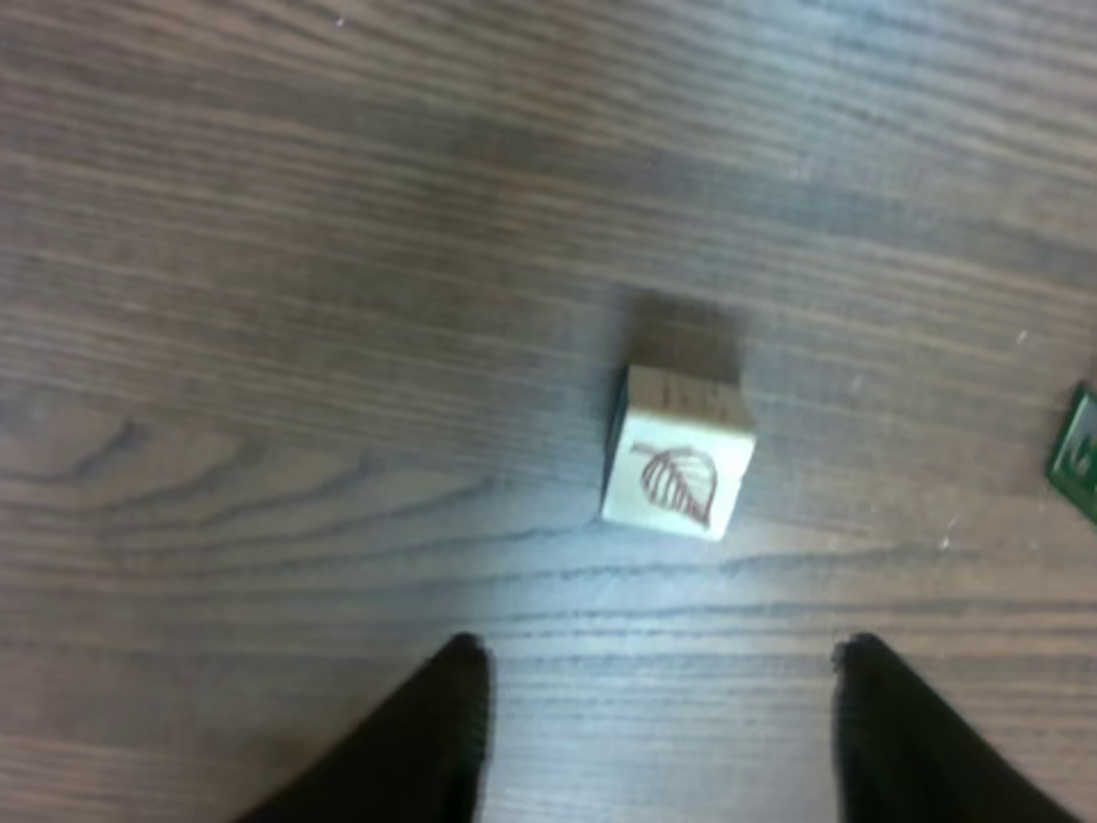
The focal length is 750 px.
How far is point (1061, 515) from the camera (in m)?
0.212
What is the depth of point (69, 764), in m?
0.242
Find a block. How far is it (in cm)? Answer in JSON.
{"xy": [684, 437], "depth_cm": 16.6}
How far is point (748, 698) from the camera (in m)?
0.237
